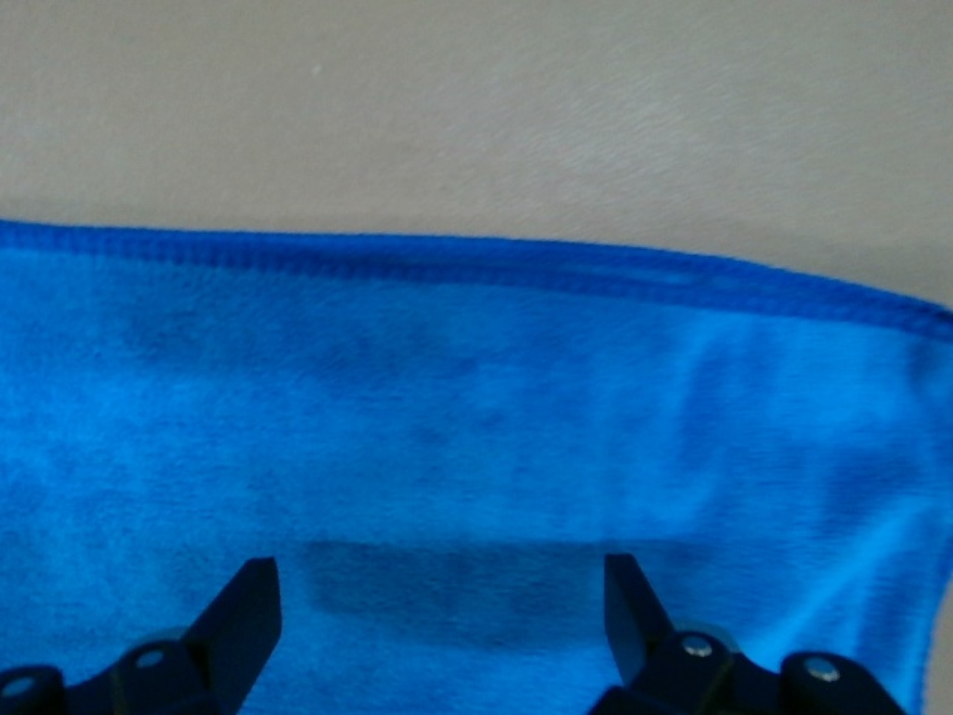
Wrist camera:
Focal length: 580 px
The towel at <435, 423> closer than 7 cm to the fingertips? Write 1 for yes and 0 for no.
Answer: 1
